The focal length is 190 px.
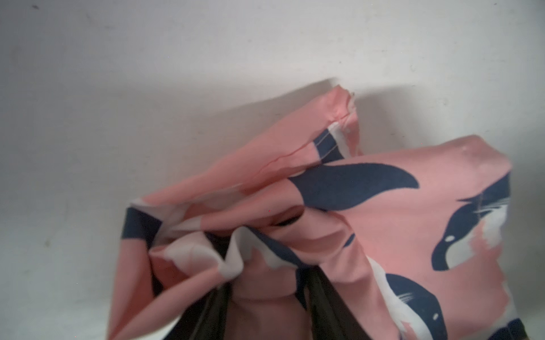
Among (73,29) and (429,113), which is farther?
(429,113)

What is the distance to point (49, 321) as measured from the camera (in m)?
0.084

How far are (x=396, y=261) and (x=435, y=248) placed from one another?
23mm

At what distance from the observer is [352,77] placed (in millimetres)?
98

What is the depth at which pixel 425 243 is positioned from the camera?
103 millimetres

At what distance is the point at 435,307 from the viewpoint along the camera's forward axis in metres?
0.118

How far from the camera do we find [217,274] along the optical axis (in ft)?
0.246

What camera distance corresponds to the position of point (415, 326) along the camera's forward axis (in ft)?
0.382

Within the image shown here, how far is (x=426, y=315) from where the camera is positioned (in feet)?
0.386

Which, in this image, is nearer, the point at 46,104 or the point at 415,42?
the point at 46,104

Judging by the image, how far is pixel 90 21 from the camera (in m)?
0.072

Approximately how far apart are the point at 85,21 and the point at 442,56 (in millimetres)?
173

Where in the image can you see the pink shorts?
[383, 220]

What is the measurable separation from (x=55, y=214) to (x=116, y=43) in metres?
0.069

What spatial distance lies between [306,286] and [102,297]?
0.307 feet

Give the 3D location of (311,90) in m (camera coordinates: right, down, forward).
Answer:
(0.021, -0.035, 0.094)

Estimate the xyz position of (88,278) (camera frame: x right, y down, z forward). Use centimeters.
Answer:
(-8.1, 4.6, 8.5)
